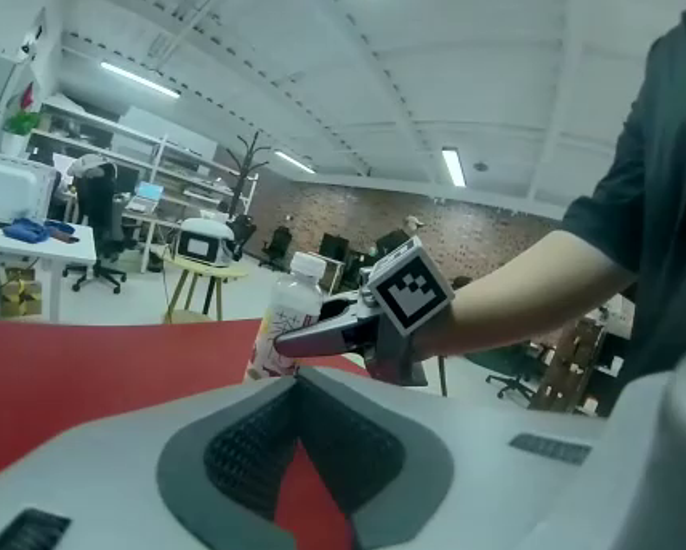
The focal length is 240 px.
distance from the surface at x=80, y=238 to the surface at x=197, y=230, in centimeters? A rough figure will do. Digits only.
62

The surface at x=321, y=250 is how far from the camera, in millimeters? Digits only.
5135

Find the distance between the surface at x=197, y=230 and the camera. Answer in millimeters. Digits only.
1182

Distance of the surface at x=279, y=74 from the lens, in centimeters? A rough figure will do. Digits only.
234

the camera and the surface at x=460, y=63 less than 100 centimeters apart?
No.

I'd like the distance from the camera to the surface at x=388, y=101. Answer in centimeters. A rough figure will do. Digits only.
232

